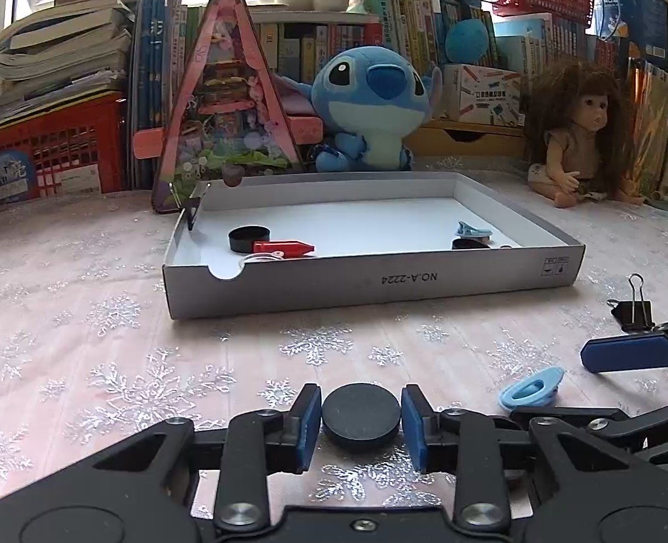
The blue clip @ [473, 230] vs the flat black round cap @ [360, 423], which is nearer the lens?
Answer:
the flat black round cap
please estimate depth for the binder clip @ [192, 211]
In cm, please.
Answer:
It's about 33.7 cm away.
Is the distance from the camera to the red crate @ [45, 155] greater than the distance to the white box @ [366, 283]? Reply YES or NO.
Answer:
YES
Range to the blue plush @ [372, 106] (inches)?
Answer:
17.6 in from the camera.
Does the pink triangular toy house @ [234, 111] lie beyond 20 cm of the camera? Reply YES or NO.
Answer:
YES
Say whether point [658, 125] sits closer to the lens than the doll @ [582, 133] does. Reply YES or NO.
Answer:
NO
